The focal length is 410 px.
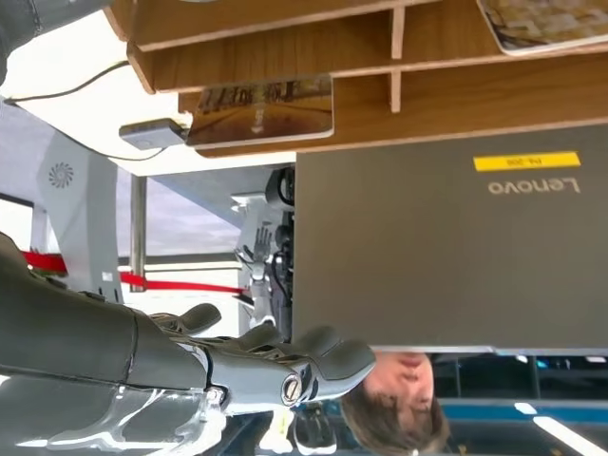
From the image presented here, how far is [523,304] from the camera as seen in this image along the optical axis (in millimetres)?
277

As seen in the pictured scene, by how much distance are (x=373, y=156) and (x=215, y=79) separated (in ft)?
0.672

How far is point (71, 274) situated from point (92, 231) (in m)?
0.156

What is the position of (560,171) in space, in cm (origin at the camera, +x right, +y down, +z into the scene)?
(19.1, -4.2, 32.3)

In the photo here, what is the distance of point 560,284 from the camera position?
0.922 feet

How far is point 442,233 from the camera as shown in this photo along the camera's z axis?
30.7 cm

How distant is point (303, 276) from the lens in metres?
0.303

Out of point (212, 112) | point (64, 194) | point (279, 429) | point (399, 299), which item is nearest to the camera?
point (212, 112)

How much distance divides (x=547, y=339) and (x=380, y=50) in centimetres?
21.1

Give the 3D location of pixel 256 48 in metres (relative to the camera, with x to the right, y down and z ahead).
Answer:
(-0.020, -0.074, 0.168)

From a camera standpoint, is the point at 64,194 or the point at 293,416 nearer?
the point at 64,194

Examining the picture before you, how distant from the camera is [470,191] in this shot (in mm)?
321

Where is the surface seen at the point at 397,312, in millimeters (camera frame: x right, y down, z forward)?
(62, 57, 282)

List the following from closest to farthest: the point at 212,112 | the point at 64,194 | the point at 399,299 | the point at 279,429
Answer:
the point at 212,112
the point at 399,299
the point at 64,194
the point at 279,429

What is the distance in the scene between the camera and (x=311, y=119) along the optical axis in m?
0.148

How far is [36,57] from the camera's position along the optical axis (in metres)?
0.335

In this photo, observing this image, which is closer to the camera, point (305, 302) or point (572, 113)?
point (572, 113)

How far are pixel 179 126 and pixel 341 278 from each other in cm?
29.8

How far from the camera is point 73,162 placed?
4.466 ft

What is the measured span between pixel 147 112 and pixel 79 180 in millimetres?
1060

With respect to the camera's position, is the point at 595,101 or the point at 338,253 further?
the point at 338,253

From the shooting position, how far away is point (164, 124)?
46.5 centimetres

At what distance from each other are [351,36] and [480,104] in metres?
0.063
